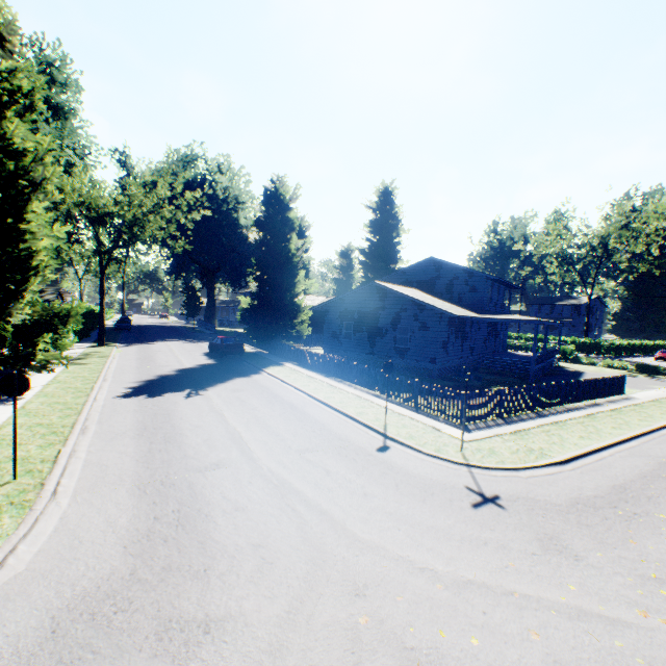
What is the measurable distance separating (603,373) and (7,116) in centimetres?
4292

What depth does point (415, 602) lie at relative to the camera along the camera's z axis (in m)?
4.74

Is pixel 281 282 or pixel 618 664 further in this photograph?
pixel 281 282

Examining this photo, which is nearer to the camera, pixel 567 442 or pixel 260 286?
pixel 567 442

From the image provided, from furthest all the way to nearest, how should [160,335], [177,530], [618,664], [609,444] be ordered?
[160,335] → [609,444] → [177,530] → [618,664]

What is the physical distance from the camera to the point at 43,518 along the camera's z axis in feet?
20.1

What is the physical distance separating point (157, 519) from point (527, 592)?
6337 millimetres

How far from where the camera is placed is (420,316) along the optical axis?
23219 mm

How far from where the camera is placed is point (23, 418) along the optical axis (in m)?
10.8

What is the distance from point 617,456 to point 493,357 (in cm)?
1907

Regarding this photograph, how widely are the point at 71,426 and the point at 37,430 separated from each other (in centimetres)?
78

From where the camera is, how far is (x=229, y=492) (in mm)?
7312

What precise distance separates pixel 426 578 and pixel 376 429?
258 inches

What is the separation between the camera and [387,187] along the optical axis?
5272 cm

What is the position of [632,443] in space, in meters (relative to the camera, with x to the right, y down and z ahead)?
(10.72, 3.97, 11.93)

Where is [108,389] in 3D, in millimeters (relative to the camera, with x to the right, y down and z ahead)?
(-10401, 2631, 15445)

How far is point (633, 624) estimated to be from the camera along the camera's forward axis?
179 inches

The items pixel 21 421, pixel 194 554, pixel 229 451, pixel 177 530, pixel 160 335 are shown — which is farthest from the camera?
pixel 160 335

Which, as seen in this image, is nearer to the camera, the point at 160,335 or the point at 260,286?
the point at 260,286

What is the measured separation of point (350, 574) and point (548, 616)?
2.79m

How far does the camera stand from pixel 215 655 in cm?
387

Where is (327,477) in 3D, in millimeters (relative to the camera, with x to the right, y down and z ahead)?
(-142, 3564, 8234)

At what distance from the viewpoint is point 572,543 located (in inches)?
244
